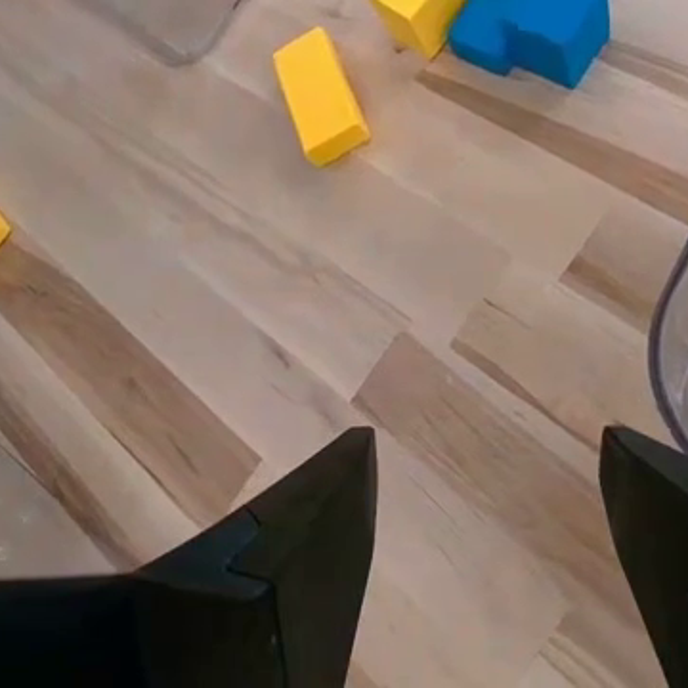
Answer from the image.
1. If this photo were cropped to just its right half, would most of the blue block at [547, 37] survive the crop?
yes
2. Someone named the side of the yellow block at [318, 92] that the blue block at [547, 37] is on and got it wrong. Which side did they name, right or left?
left
